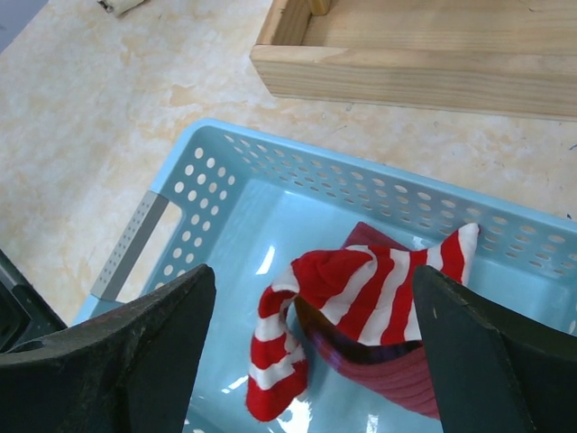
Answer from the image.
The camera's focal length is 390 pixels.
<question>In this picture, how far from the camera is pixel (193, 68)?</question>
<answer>43.8 cm or so.</answer>
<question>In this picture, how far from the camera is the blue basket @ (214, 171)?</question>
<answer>31.9 cm or so.</answer>
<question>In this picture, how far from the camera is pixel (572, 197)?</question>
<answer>26.1 cm or so.</answer>
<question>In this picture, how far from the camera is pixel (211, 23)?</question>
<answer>45.4 cm or so.</answer>
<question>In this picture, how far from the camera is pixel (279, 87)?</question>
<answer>36.6 cm or so.</answer>
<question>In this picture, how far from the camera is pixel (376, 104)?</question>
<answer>34.1 cm or so.</answer>
